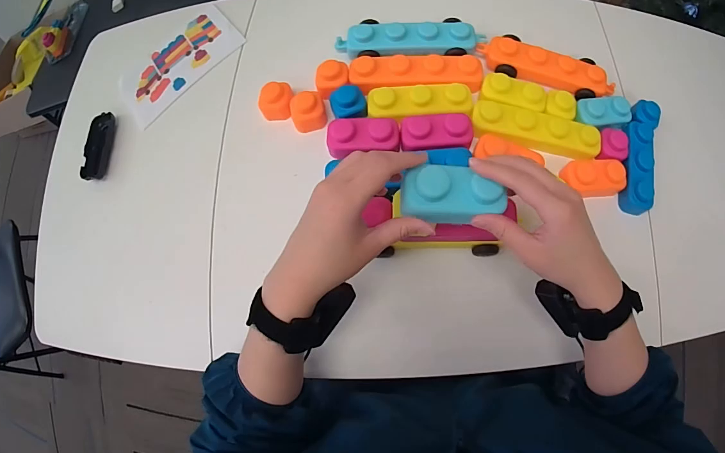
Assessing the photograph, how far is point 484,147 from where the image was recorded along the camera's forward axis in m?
0.45

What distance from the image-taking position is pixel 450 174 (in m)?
0.32

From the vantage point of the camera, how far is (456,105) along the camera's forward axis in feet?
1.52

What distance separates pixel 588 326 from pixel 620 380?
7.0 centimetres

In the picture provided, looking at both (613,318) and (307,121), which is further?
(307,121)

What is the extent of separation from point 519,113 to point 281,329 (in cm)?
37.1

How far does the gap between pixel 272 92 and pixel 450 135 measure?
0.773ft

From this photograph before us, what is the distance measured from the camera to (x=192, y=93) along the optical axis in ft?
1.77

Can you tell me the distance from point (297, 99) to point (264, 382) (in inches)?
13.12

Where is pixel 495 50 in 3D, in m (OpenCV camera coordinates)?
(0.174, -0.246, 0.484)

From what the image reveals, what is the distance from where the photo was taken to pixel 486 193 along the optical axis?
312mm

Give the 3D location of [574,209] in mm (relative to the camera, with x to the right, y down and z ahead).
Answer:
(165, -14, 278)

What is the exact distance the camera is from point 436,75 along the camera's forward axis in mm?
475

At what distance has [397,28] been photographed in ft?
1.61

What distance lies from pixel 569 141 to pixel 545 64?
0.12m

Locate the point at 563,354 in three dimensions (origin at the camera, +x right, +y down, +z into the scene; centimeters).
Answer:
(23.8, 15.9, 41.7)

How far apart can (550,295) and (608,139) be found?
25.0 cm

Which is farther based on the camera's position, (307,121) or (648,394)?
(307,121)

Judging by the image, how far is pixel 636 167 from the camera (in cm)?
42.5

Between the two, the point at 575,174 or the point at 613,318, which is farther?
the point at 575,174

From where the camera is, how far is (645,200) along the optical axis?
1.369 ft
